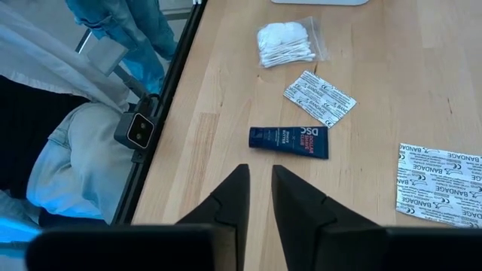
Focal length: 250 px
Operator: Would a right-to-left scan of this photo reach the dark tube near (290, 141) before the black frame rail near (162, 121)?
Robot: Yes.
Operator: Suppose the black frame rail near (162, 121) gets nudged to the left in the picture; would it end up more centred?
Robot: No.
